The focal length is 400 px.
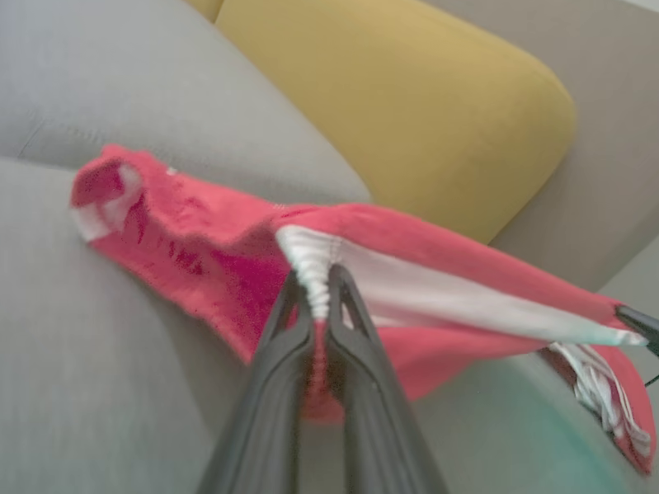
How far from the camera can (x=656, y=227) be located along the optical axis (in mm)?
812

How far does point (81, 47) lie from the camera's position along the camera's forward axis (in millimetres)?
475

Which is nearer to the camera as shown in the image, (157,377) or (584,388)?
(157,377)

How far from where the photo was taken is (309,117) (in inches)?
37.80

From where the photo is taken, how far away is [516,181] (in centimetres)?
80.2

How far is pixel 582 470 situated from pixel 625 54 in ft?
2.791

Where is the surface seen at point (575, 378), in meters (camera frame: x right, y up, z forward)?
(0.243, -0.131, 0.401)

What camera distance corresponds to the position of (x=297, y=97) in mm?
1000

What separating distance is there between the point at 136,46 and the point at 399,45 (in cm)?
49.5

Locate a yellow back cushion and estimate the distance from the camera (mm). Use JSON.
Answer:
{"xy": [397, 72], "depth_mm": 798}

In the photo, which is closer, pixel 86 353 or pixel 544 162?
pixel 86 353

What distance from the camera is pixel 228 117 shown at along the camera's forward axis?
547 mm

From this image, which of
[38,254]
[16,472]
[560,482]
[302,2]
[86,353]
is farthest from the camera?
[302,2]

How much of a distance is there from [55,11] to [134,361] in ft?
2.014

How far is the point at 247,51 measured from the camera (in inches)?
46.92

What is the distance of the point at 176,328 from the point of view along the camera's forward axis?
180 mm

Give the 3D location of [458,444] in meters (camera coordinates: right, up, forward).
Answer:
(0.071, -0.109, 0.222)

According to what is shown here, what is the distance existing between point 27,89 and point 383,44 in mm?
664
